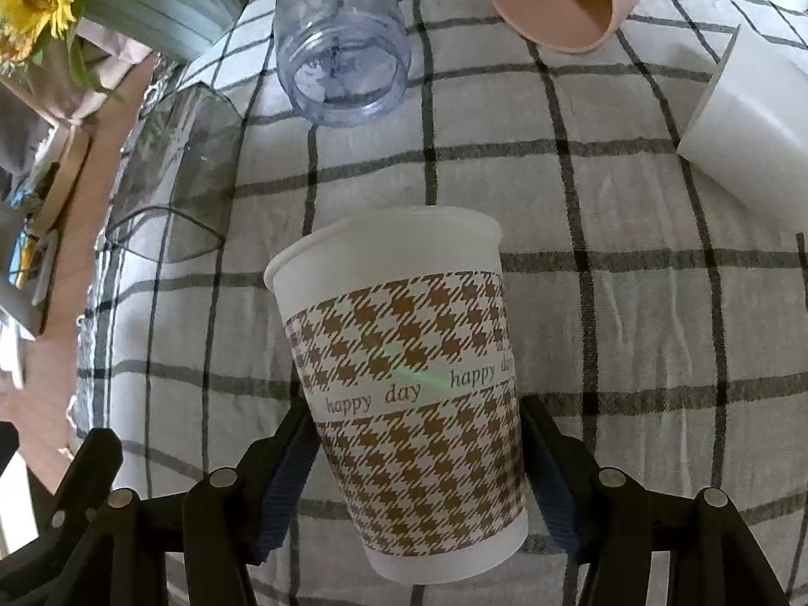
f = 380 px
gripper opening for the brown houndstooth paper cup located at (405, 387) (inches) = 2.1
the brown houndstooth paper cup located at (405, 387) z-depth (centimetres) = 8.0
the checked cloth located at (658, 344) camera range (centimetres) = 11.6
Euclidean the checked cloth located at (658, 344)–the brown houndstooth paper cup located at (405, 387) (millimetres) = 96
